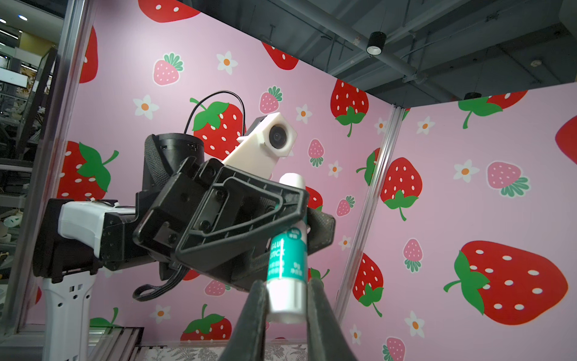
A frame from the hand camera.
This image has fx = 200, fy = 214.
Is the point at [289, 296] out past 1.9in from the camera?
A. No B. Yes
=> B
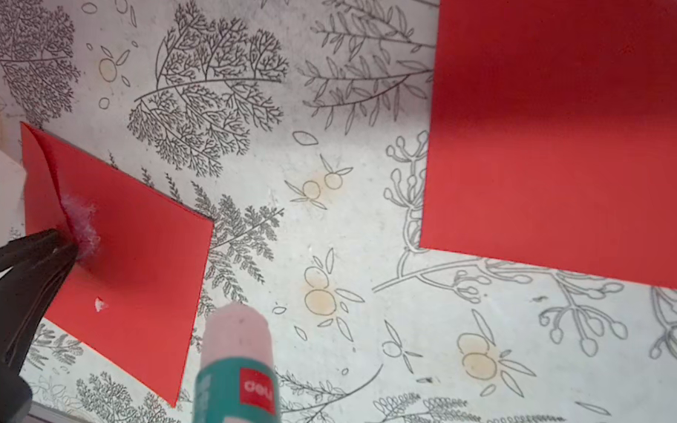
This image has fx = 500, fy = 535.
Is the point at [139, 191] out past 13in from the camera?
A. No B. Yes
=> A
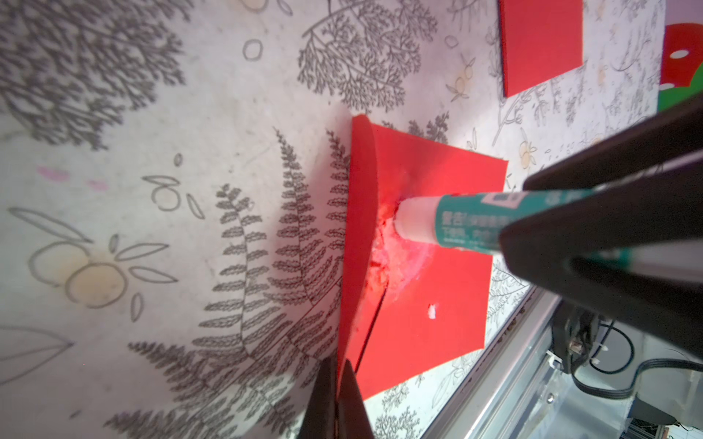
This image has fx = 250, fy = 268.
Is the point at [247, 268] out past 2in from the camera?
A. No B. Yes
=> B
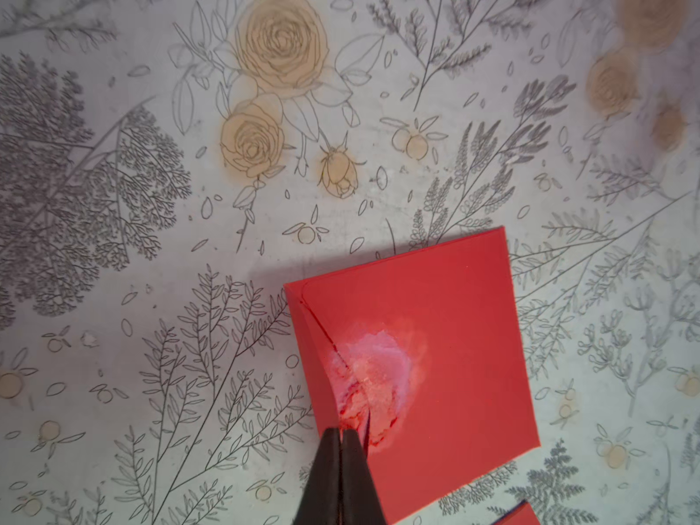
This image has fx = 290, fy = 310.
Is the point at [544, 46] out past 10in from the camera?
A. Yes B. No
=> B
